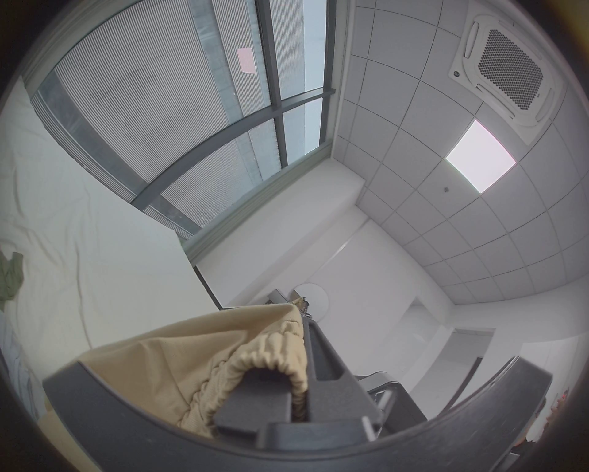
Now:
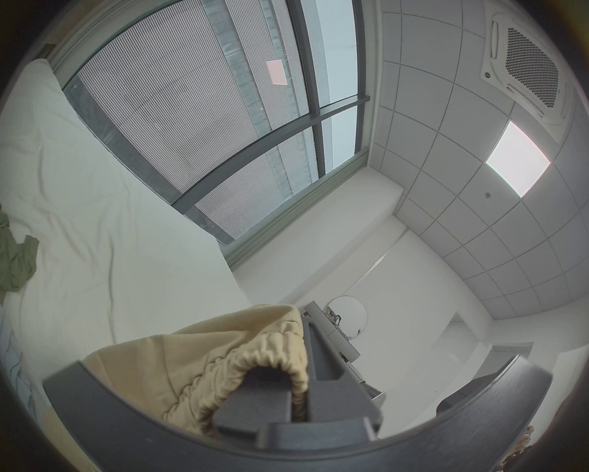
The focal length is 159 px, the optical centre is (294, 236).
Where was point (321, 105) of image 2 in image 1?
[285, 97]
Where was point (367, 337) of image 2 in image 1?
[330, 321]
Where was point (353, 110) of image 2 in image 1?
[318, 102]
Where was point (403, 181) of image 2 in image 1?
[364, 173]
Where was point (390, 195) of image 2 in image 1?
[351, 186]
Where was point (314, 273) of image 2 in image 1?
[276, 261]
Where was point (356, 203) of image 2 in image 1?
[317, 193]
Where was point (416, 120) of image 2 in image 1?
[380, 115]
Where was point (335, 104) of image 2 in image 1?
[302, 95]
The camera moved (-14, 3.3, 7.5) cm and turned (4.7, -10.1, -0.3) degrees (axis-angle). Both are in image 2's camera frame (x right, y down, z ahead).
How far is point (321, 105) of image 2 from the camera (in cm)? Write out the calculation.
In image 1: (285, 97)
Lens distortion: too large to triangulate
Depth ~ 148.0 cm
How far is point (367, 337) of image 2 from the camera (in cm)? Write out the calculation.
In image 1: (330, 321)
Lens distortion: too large to triangulate
Depth ~ 212.8 cm
